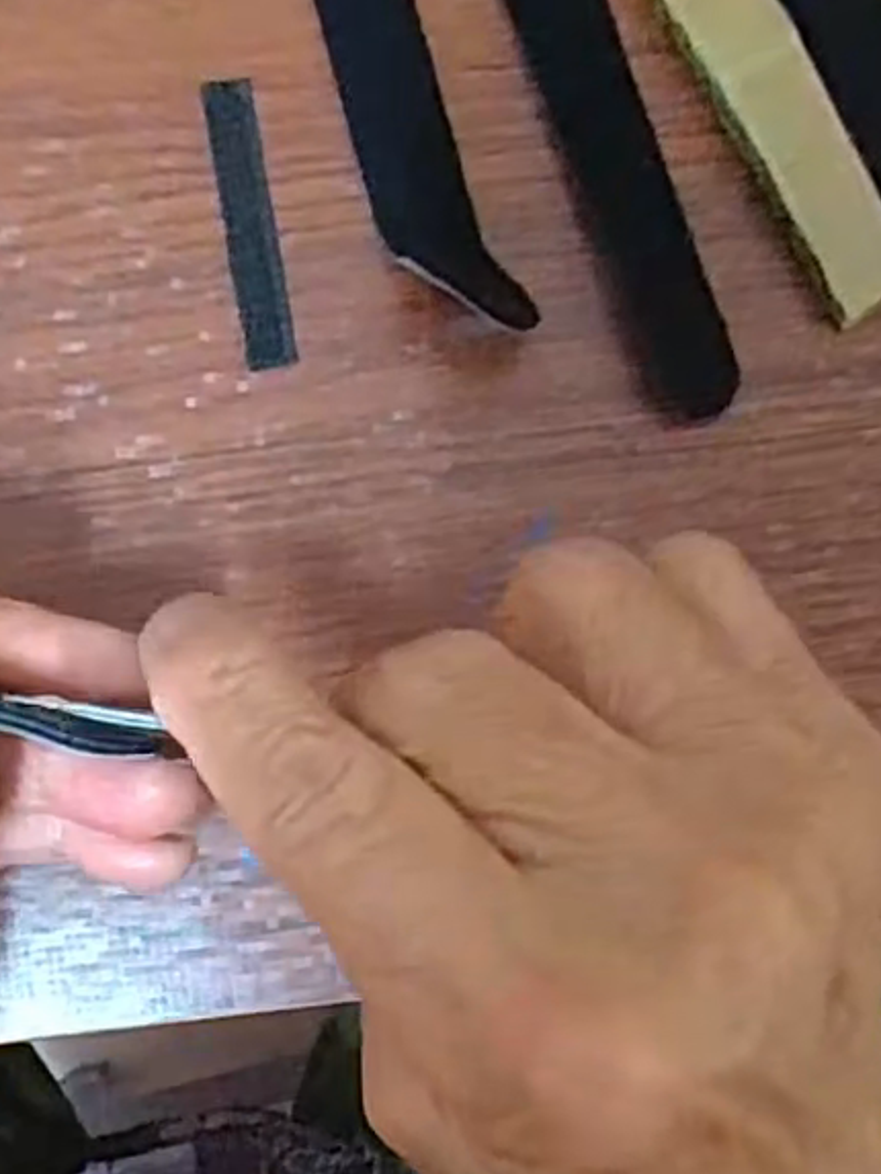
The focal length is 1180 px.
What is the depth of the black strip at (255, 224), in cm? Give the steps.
Edges: (225, 80), (274, 370)
Real span ≈ 5.7 cm
Span in the image = √((274 - 225)² + (370 - 80)²) = 294 px
Distance from the camera = focal length × real span / span in the image = 1180 × 5.7 / 294 = 22.9 cm
